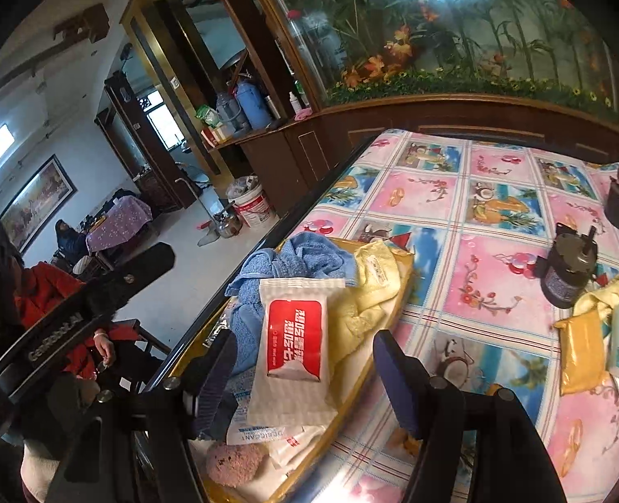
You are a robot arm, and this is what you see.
What's the range from the camera to the pale yellow cloth at column 372, row 293? [cm]
Answer: 24.6
What's the range from the camera to the red label at column 293, row 341? [cm]
Answer: 17.2
What's the range from the camera to the blue towel at column 303, row 252? [cm]
Answer: 28.3
What's the range from the camera to the spot at pixel column 261, row 155? [cm]
Answer: 157.0
What's the range from the camera to the pink sponge at column 235, row 464? [cm]
Answer: 14.5
What's the range from the camera to the patterned tablecloth at column 490, row 219? [cm]
Answer: 27.6
